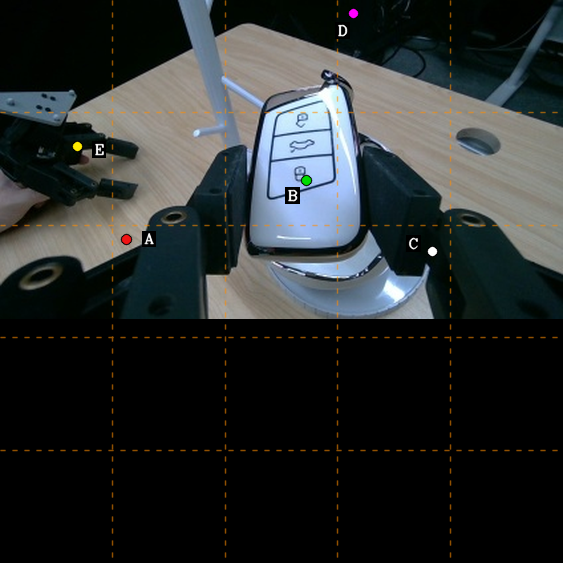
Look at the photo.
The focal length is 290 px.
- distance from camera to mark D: 125.3 centimeters
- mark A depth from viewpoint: 31.9 centimeters
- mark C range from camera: 7.1 centimeters
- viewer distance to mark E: 34.7 centimeters
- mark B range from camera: 9.8 centimeters
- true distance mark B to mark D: 135.6 centimeters
